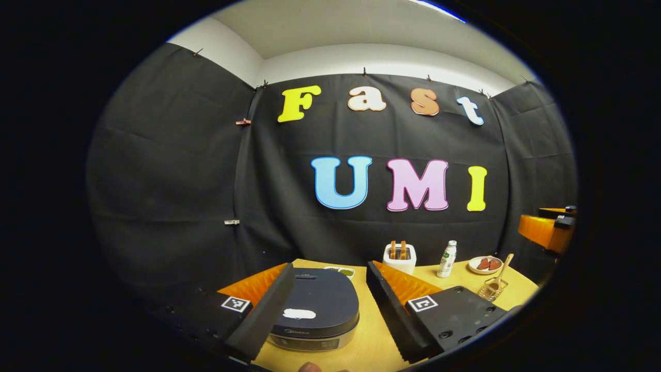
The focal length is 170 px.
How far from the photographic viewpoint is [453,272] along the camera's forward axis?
0.531 metres

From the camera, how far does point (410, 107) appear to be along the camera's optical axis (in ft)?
2.632

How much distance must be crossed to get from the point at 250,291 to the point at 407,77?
1345 millimetres

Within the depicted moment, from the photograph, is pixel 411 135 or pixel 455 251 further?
pixel 411 135

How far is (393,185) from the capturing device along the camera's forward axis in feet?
2.693

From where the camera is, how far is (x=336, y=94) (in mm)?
914

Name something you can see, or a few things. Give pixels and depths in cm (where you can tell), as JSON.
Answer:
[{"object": "dark rice cooker", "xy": [315, 304]}, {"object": "wire chopstick holder", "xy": [491, 290]}, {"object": "small bottle", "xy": [447, 259], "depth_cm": 49.7}, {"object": "wooden table", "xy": [367, 336]}, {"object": "wooden spoon", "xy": [507, 266]}, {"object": "white toaster", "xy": [400, 257], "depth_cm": 52.6}]

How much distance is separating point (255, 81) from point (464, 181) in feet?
5.743

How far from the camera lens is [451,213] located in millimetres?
721

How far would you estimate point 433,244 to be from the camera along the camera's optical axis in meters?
0.739

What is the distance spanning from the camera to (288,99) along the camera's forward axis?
95.5cm

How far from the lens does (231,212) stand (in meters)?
0.873

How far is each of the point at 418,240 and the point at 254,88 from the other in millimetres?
1689

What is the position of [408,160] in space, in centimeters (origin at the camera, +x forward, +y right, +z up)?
(80.1, 41.4, 17.0)

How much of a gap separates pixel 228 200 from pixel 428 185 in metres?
1.143

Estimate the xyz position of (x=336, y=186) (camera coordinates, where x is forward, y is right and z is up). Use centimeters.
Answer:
(88.0, 3.2, 1.0)

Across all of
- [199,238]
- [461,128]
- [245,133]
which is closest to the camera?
[199,238]

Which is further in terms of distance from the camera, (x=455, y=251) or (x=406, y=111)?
(x=406, y=111)
